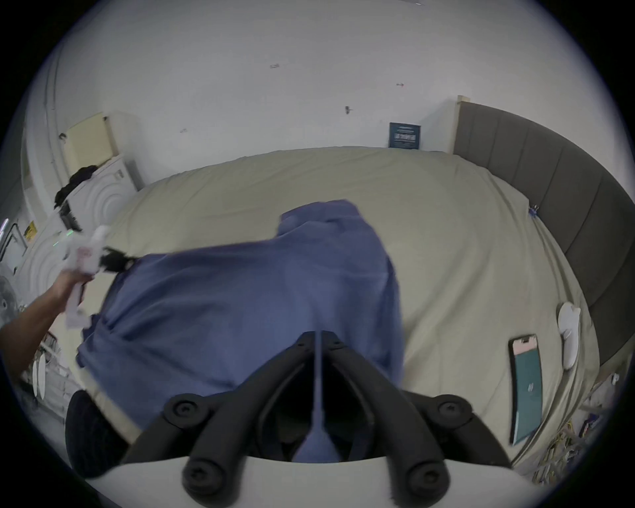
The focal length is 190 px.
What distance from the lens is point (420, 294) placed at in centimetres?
23.8

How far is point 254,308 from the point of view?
23.6cm

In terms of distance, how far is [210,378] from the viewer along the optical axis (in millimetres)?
173

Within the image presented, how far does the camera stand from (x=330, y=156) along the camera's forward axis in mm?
684

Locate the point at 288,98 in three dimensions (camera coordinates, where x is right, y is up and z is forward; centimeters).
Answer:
(-14.4, 78.2, 72.0)

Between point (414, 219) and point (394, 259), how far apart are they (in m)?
0.126

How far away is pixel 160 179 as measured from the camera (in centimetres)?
102.2

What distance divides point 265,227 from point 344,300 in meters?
0.227

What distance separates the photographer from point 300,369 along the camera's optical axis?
74mm

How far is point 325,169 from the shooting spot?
1.862 ft

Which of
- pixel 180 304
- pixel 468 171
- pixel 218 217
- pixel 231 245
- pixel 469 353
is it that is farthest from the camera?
pixel 468 171

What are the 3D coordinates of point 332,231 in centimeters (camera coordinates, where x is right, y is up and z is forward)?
(2.6, 3.9, 32.4)

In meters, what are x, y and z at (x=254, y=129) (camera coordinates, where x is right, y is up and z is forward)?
(-0.344, 0.673, 0.834)

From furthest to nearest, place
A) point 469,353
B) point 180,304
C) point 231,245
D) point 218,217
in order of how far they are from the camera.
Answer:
point 218,217
point 231,245
point 180,304
point 469,353

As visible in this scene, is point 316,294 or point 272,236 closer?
point 316,294

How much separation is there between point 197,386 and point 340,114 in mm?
1095

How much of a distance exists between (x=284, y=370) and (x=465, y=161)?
3.144 ft

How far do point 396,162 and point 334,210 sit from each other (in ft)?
1.325

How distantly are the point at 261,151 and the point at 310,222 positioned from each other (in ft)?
2.728

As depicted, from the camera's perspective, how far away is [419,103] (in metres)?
0.665

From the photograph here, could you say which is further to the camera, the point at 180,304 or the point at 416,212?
the point at 416,212

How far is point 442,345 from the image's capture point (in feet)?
0.603
